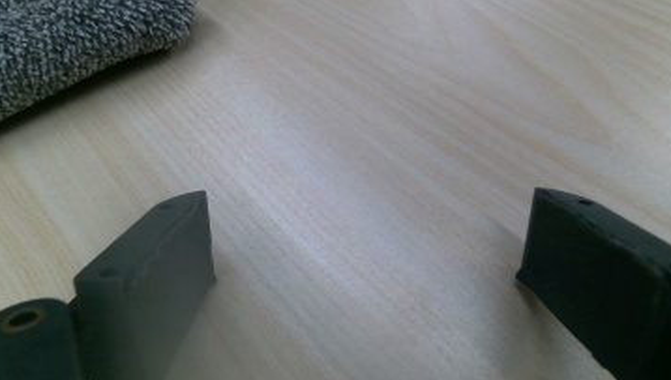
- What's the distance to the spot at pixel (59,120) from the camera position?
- 0.128m
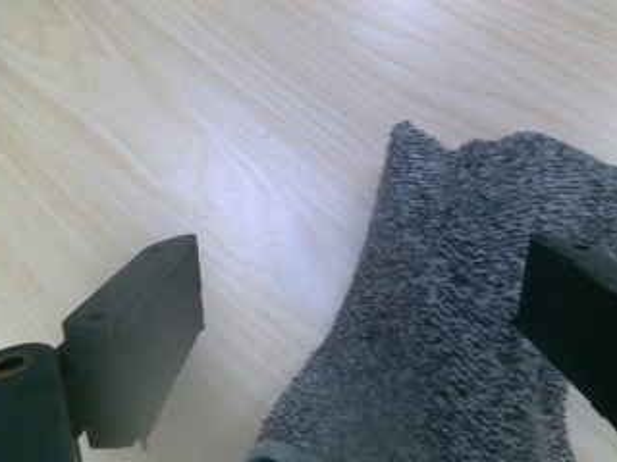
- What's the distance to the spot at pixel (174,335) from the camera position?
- 0.086m
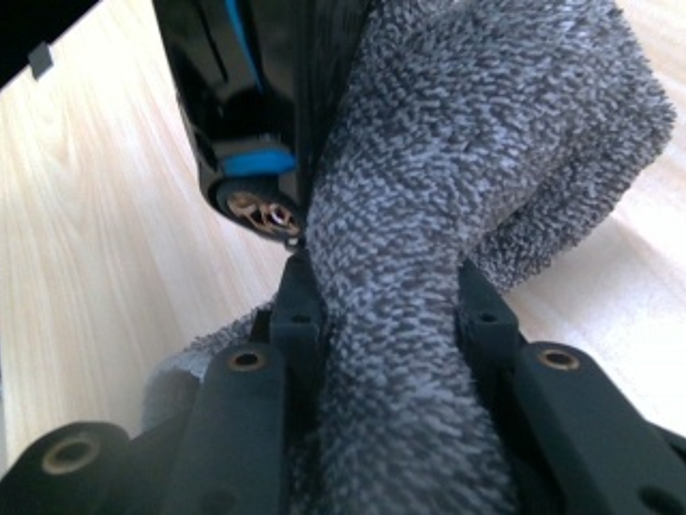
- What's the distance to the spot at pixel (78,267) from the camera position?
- 0.258m
